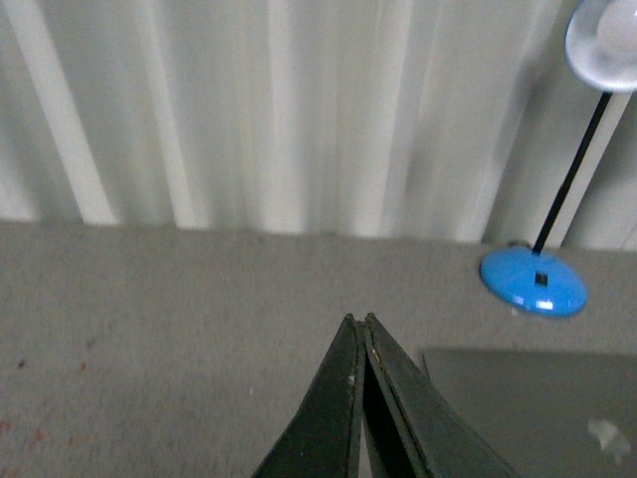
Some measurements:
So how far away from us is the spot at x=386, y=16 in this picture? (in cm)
46.5 cm.

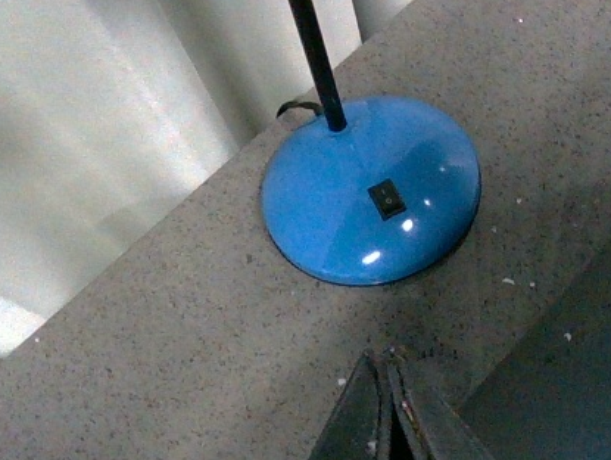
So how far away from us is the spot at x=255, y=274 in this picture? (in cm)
36.7 cm.

